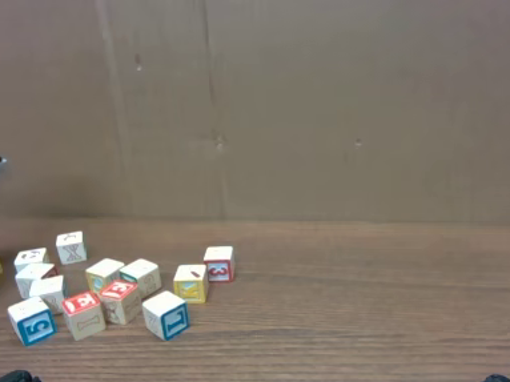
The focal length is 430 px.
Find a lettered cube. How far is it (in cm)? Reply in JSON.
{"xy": [31, 318], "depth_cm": 40.1}
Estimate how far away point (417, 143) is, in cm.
56.0
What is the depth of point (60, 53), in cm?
58.0
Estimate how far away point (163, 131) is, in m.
0.605
